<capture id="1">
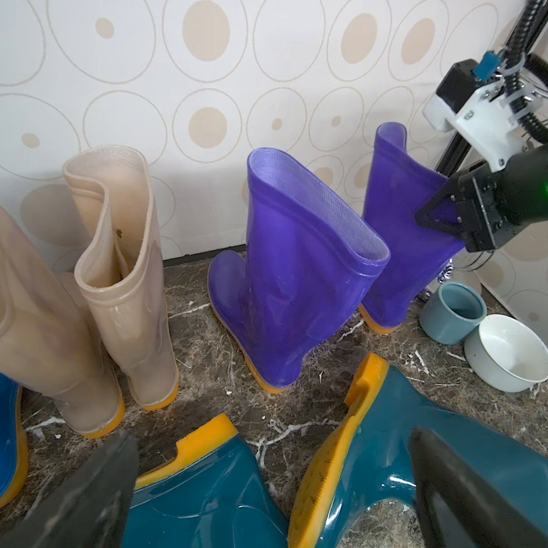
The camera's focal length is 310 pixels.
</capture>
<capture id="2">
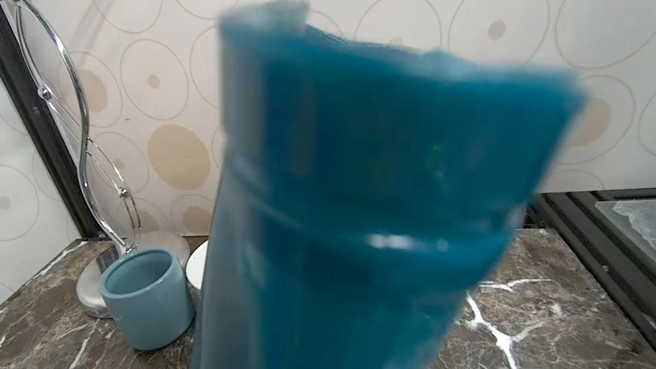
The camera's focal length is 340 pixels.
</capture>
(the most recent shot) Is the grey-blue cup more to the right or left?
left
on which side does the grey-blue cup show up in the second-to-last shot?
right
